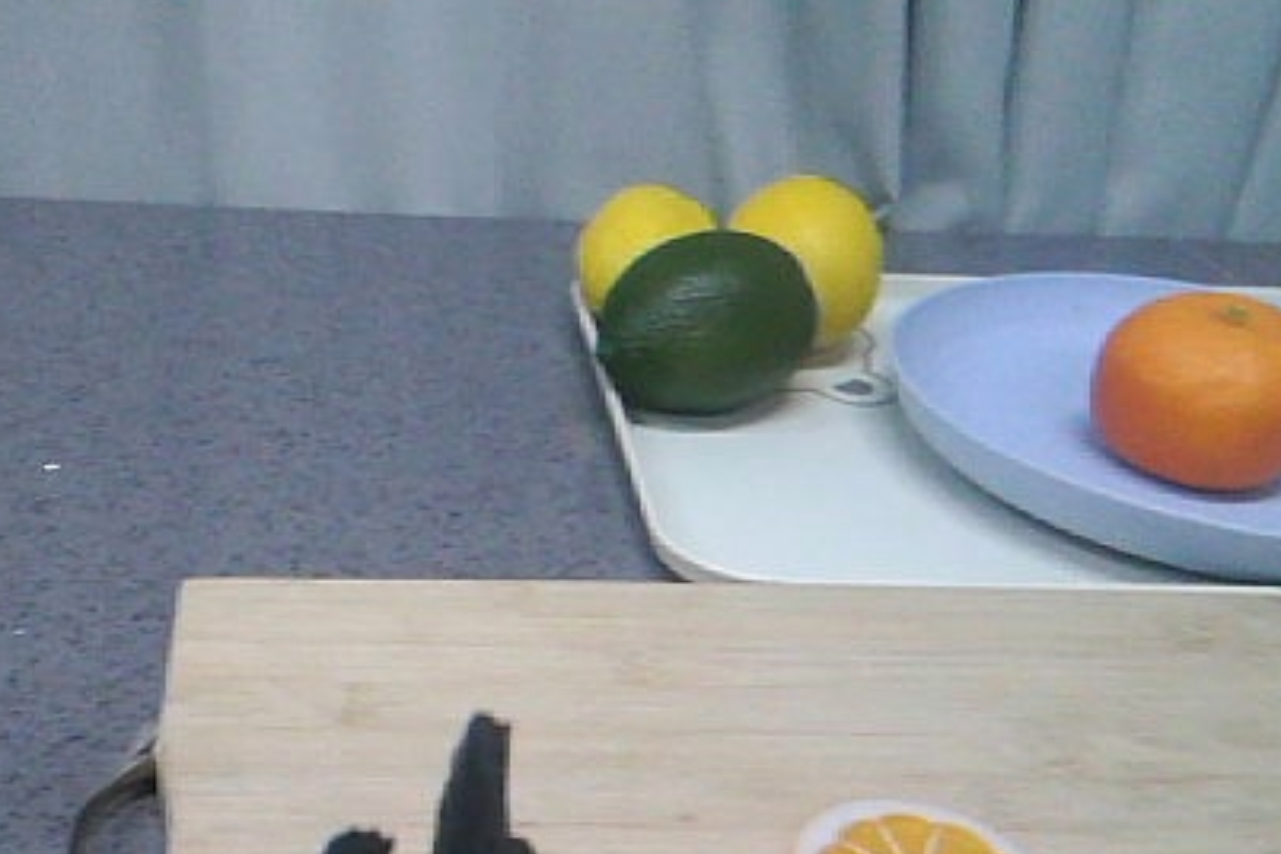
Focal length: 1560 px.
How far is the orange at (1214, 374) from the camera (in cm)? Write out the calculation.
Physical span ≈ 6.8 cm
Edges: (1186, 486), (1234, 295)
Apparent span = √((1234 − 1186)² + (486 − 295)²) = 197 px
Depth = focal length × physical span ÷ apparent span = 1560 × 6.8 ÷ 197 = 53.8 cm
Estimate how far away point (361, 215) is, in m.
0.773
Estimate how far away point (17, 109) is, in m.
0.731
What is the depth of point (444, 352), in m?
0.634
